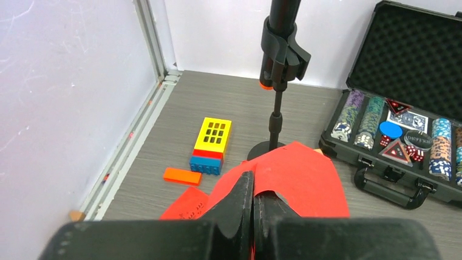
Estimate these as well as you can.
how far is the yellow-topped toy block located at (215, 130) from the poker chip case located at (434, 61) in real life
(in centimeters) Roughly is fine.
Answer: Best guess: 53 cm.
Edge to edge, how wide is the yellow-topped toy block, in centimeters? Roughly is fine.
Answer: I'd put it at 7 cm.
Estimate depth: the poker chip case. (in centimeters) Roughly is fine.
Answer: The depth is 60 cm.
